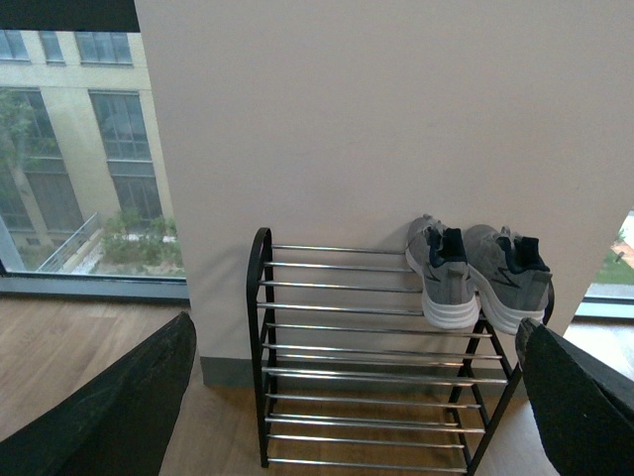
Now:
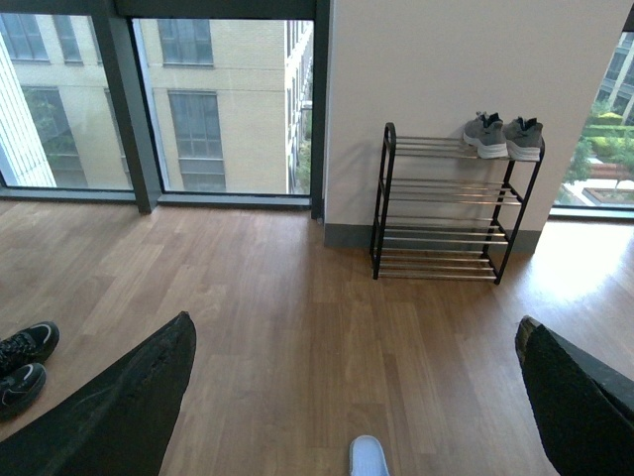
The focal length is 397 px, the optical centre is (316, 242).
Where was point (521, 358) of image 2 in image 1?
on the gripper
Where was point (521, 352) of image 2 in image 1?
on the gripper
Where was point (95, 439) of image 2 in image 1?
on the gripper
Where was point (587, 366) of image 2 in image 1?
on the gripper
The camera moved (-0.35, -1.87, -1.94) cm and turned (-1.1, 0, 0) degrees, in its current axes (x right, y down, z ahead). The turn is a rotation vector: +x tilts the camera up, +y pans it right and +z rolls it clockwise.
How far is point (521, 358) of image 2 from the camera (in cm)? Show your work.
Match in image 1: it moves with the camera, so can't triangulate
Depth by eye ≈ 9.8 cm
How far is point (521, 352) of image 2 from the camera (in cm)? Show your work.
Match in image 1: it moves with the camera, so can't triangulate
Depth by eye ≈ 9.7 cm
